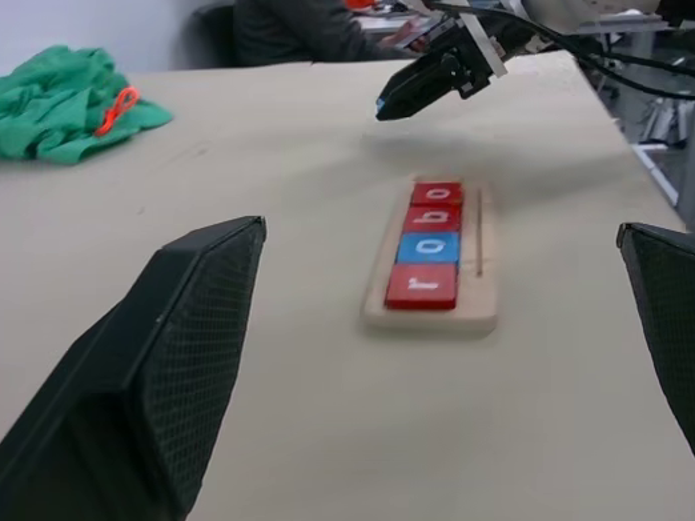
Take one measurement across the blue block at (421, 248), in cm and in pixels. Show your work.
Real span ≈ 3.1 cm
Opposite edges: (398, 248), (458, 248)
Apparent span = 458 − 398 = 60 px
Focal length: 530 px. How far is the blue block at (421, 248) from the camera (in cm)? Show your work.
Depth = focal length × real span / apparent span = 530 × 3.1 / 60 = 27.4 cm
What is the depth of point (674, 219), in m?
0.305
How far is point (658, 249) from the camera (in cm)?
8.8
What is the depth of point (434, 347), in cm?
22.5
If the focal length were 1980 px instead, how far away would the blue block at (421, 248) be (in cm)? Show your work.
Depth = focal length × real span / apparent span = 1980 × 3.1 / 60 = 102.3 cm
